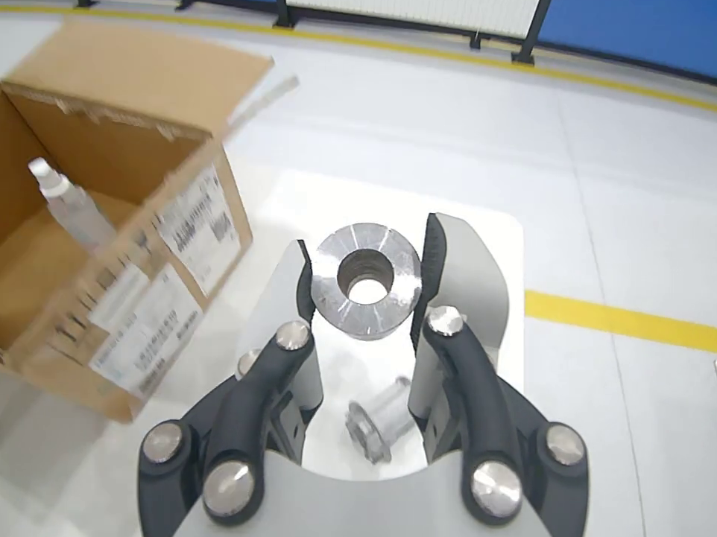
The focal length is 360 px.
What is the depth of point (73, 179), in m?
0.48
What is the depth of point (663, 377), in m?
0.99
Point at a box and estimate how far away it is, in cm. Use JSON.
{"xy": [159, 281], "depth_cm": 31.2}
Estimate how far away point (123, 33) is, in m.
0.41
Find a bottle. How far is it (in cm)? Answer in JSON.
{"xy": [67, 207], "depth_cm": 34.8}
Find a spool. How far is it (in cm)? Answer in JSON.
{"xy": [379, 422], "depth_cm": 30.1}
